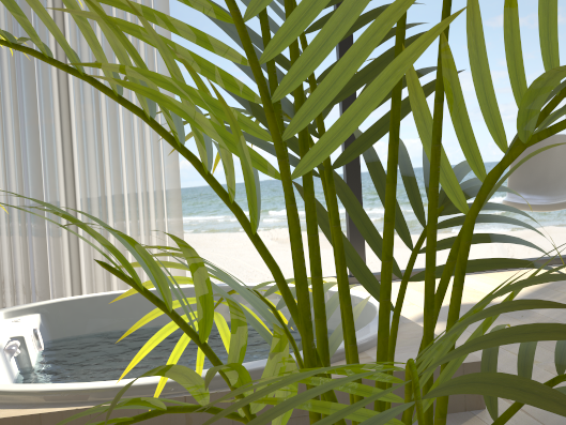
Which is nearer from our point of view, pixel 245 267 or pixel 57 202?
pixel 57 202

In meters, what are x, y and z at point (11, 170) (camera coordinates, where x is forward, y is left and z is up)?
(4.20, 1.18, 0.18)

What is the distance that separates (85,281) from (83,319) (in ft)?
2.02

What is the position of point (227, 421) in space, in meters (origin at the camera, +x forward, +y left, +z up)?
(2.31, 0.13, -0.50)

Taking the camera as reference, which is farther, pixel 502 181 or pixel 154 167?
pixel 154 167

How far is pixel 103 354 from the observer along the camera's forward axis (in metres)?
3.32

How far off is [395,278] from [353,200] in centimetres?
368

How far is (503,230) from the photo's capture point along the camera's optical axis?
49.2ft

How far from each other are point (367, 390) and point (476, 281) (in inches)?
153

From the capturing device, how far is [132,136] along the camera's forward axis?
14.0 ft

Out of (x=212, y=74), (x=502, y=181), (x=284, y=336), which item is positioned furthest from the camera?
(x=502, y=181)

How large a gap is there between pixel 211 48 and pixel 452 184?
10.2 inches

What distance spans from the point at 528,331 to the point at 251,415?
283 mm

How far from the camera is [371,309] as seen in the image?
3.16m

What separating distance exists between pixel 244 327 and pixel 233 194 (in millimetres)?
146

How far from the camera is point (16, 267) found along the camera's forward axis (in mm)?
4216

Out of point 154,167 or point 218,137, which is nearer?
point 218,137

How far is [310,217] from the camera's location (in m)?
0.81

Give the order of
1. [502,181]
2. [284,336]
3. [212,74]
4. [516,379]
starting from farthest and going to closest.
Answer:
[502,181] → [212,74] → [284,336] → [516,379]

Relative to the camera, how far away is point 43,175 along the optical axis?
166 inches

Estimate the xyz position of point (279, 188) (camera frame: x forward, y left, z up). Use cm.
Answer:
(1493, 5, 37)

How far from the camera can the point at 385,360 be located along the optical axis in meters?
0.88

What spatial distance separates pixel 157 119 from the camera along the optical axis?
14.0 ft
